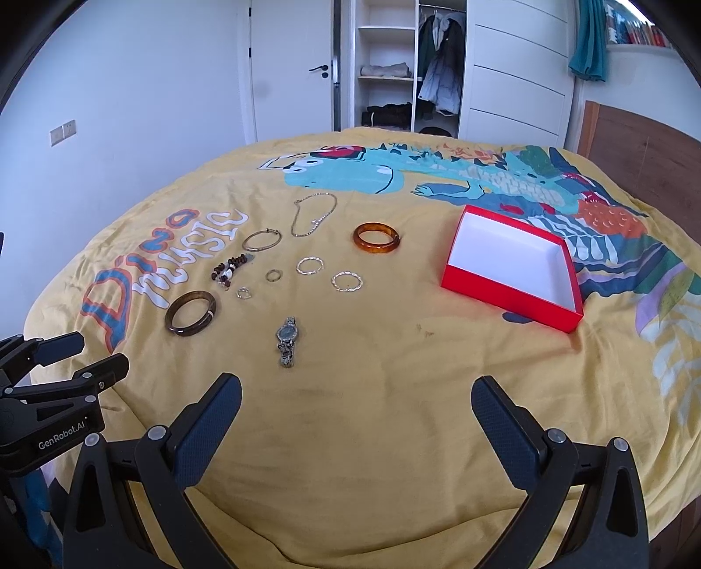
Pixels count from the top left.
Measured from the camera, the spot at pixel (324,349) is 274 mm away.
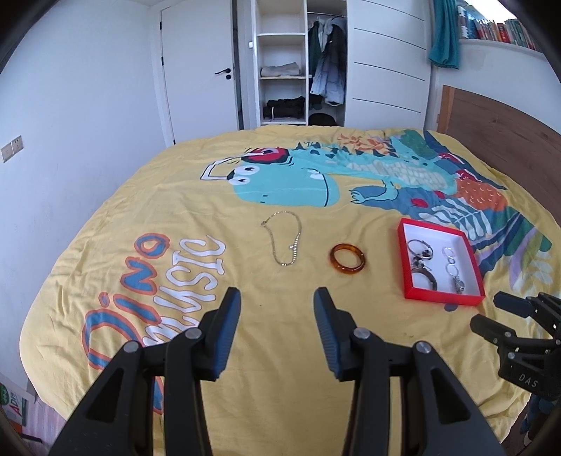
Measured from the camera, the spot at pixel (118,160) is 1387 mm away.
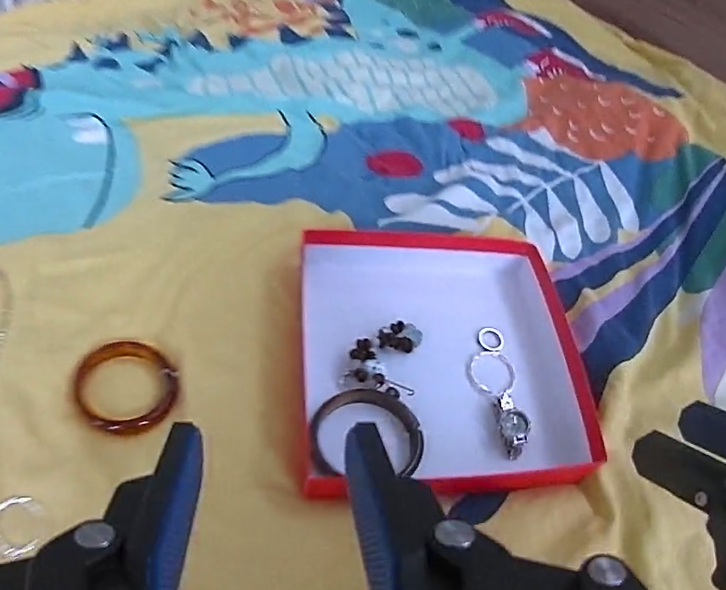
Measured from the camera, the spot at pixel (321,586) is 262 mm away.
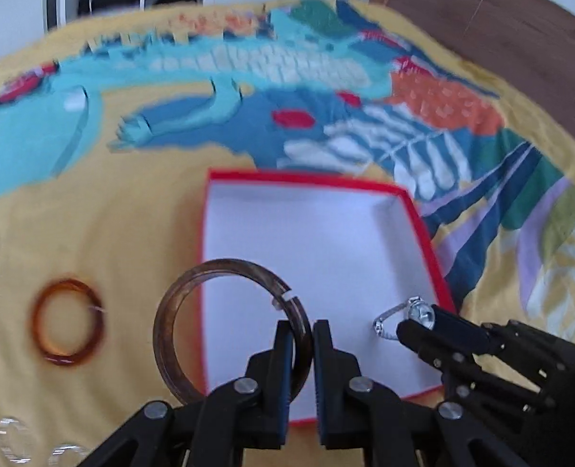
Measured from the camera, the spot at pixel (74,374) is 160 mm away.
